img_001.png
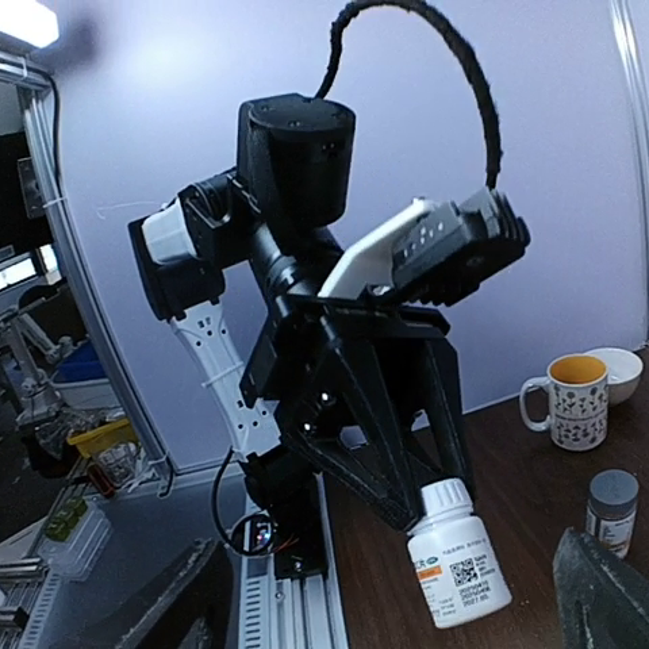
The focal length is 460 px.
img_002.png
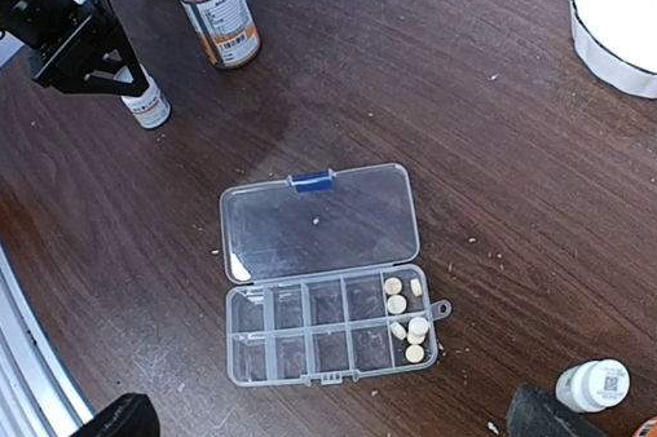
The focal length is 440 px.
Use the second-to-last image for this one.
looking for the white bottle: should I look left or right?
right
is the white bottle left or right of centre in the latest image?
right
